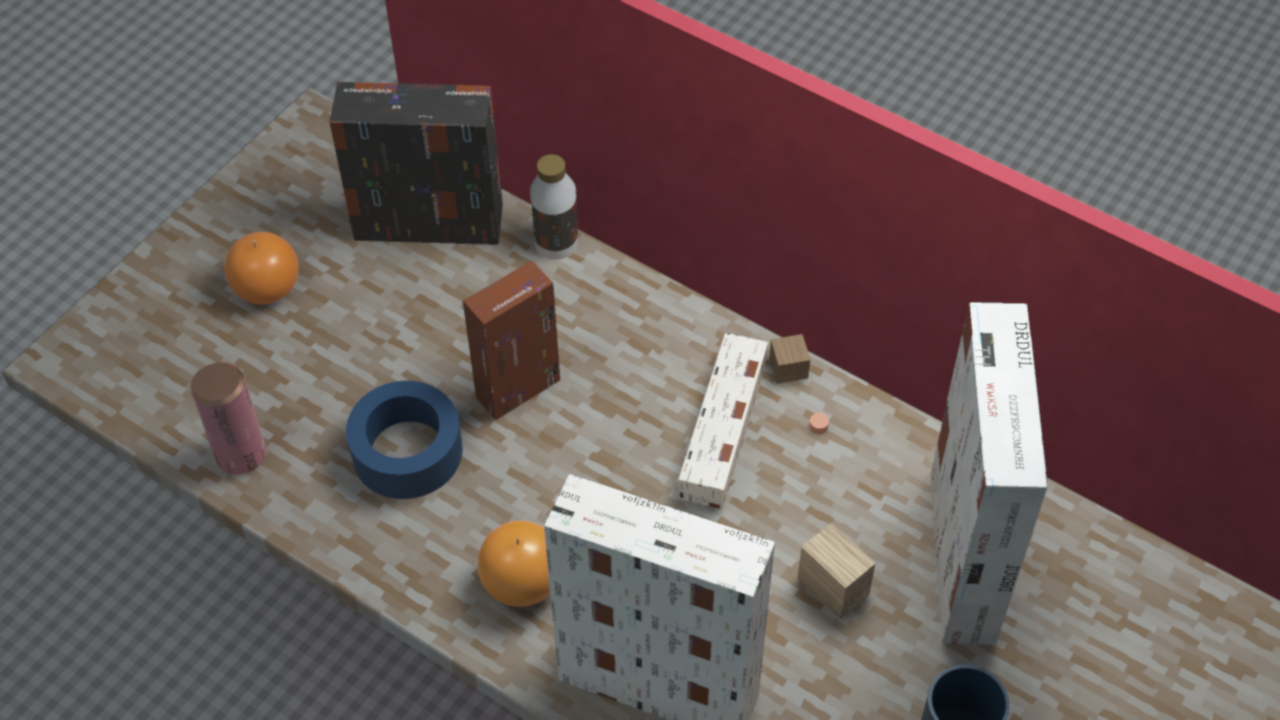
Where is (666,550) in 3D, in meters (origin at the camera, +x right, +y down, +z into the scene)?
(0.022, 0.157, 1.523)

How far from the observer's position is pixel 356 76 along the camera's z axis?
125.98 inches

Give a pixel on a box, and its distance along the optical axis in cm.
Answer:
(513, 339), 186.5 cm

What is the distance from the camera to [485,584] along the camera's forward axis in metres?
1.79

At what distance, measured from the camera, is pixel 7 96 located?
3.18 meters

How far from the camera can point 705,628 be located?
61.91 inches

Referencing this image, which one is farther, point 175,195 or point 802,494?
point 175,195

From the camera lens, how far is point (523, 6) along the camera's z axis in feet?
7.04

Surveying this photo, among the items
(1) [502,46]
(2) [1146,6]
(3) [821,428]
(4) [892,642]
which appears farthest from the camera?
(2) [1146,6]

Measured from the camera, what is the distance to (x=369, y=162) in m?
1.99

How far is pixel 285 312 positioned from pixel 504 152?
47.1 cm

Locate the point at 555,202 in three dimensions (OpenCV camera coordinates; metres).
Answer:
(-0.092, -0.171, 2.001)

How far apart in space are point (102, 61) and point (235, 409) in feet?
5.28

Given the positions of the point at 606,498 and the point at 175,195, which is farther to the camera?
the point at 175,195

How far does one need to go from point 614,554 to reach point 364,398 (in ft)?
1.57

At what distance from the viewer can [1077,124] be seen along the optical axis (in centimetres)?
312.3

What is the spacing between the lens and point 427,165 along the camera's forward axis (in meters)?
1.98

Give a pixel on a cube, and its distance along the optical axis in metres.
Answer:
[789,359], 1.952 metres

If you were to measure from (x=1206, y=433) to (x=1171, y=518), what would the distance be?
17.4cm
